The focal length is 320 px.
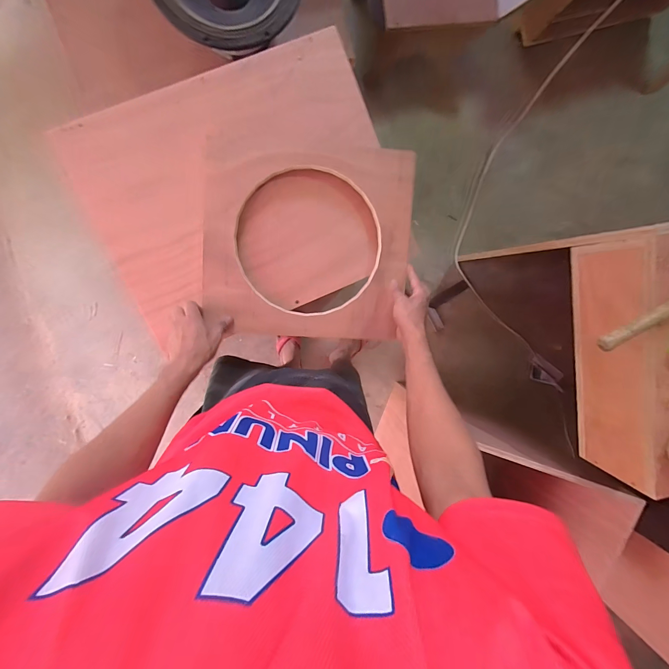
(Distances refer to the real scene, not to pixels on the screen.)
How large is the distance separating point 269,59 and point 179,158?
25.9 centimetres

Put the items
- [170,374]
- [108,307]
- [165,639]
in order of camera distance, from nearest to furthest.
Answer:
[165,639], [170,374], [108,307]

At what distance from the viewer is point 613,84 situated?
4.555 feet

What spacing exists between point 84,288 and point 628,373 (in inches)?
70.70

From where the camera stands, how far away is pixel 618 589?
1443 millimetres

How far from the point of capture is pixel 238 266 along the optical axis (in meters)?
0.62

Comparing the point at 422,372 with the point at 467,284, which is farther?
the point at 467,284

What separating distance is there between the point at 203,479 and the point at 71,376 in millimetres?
1541

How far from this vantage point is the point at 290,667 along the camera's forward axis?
14.5 cm

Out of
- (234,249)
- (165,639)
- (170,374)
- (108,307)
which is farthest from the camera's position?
(108,307)

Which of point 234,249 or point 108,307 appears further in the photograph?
point 108,307

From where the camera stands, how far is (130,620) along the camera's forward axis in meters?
0.15

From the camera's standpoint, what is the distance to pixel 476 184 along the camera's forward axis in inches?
53.83

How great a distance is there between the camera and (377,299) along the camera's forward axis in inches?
25.44

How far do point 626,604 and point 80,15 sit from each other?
271.0 centimetres

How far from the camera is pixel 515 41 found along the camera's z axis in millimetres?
1296

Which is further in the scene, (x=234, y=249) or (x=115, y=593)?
(x=234, y=249)

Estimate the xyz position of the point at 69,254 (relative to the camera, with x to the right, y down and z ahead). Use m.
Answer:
(-1.054, -0.316, 1.279)

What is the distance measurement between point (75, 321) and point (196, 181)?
3.699ft

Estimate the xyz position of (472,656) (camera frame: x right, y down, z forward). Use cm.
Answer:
(7.4, 17.2, 17.2)

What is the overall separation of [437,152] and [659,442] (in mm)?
1155

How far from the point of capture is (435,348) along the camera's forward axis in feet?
4.15

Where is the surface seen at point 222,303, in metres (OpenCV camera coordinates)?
(-0.214, -0.059, 0.615)
